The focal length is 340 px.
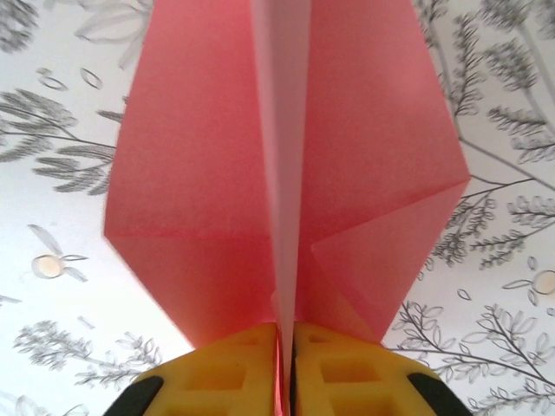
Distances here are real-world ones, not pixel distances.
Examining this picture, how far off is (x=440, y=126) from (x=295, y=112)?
0.109 feet

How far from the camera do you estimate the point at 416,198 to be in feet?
0.245

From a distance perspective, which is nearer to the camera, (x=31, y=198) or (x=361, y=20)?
(x=361, y=20)

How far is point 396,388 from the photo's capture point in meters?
0.058

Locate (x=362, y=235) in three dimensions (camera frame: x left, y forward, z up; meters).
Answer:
(-0.018, 0.075, -0.006)

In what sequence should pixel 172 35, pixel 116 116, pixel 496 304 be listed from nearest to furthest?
pixel 172 35 < pixel 116 116 < pixel 496 304

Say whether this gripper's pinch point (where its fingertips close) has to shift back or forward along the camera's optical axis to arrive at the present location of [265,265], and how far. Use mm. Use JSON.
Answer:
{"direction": "back", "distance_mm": 17}

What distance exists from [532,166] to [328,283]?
7.5 centimetres

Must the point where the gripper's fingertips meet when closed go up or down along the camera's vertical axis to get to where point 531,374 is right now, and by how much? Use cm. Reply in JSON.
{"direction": "down", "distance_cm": 2.5}

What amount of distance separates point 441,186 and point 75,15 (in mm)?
100

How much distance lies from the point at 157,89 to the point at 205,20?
0.018m

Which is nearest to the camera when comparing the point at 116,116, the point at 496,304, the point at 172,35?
the point at 172,35

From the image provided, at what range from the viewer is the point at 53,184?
0.097m

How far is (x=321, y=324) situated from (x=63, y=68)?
0.311ft

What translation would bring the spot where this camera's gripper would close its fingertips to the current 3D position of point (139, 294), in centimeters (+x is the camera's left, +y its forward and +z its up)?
(4.6, 1.3, 0.8)

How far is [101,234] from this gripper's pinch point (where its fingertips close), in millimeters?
62

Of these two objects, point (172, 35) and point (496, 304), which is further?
point (496, 304)

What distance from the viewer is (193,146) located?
70 millimetres

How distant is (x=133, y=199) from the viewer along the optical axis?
0.069 metres

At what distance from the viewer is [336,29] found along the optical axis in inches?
2.79

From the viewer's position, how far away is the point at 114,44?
8.8 cm

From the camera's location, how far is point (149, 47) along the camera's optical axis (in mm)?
69

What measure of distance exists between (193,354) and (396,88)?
0.071 meters

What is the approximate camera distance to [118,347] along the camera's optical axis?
11.1 centimetres

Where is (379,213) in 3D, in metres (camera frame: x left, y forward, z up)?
(-0.022, 0.074, -0.001)

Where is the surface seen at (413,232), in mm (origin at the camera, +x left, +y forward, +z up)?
(-30, 77, -6)
